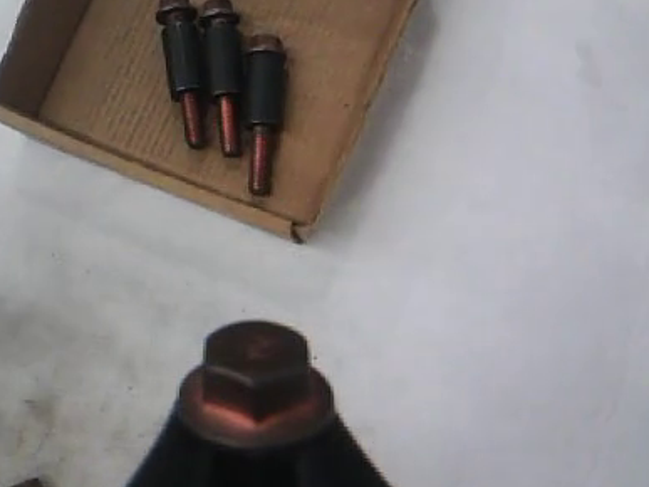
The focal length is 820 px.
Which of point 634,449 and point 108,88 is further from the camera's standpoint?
point 108,88

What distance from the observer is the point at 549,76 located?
0.386 meters

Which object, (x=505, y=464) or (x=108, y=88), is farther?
(x=108, y=88)

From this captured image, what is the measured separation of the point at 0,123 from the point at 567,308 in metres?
0.265

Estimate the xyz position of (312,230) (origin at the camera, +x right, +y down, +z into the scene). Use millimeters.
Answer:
(-6, -6, 381)

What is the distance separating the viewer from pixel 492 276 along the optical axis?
0.373 m

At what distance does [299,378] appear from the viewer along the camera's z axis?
10.0cm

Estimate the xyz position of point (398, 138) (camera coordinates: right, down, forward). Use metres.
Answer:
(0.034, -0.049, 0.386)

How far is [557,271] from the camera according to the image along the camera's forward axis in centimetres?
37.2

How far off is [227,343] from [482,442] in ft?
0.922

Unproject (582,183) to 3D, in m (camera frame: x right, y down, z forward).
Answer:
(0.114, -0.027, 0.378)

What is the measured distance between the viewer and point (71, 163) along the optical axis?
0.393m

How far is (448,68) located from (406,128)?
0.035 metres

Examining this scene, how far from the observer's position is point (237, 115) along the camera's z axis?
380 millimetres

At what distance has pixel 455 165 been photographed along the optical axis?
0.382 m

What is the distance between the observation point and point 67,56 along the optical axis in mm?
401

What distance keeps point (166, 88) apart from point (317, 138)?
0.259ft

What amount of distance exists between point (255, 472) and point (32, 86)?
334 millimetres

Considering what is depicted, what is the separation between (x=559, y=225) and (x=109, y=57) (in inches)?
8.96

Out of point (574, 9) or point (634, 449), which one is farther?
point (574, 9)

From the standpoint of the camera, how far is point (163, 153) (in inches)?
15.33
